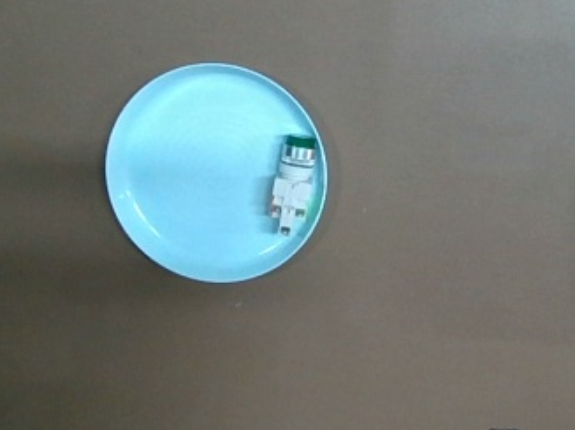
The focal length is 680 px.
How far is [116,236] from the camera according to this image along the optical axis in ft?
1.999

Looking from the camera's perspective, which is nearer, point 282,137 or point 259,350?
point 282,137

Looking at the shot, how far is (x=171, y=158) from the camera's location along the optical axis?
23.03 inches

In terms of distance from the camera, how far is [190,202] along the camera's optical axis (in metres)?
0.593

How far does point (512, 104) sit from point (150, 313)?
364 mm

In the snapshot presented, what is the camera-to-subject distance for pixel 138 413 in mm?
648

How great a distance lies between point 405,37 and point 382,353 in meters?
0.276

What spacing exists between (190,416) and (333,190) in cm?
25.2

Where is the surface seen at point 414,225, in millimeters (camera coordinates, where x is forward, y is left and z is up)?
(579, -109, -9)

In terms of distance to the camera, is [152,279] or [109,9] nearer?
[109,9]

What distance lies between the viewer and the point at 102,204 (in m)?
0.604

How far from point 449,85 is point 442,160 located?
0.063m

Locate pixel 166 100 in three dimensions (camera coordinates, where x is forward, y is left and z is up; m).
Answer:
(0.574, 0.101, 0.096)

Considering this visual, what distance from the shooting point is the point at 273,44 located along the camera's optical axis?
0.556m

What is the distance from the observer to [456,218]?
574mm

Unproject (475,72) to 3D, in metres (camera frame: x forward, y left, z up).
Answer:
(0.543, -0.153, 0.116)

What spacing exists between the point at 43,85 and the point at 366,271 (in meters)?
0.317

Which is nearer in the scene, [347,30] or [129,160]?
[347,30]

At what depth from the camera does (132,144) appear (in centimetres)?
58.5

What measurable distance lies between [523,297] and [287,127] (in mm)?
252

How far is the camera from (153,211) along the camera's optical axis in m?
0.597
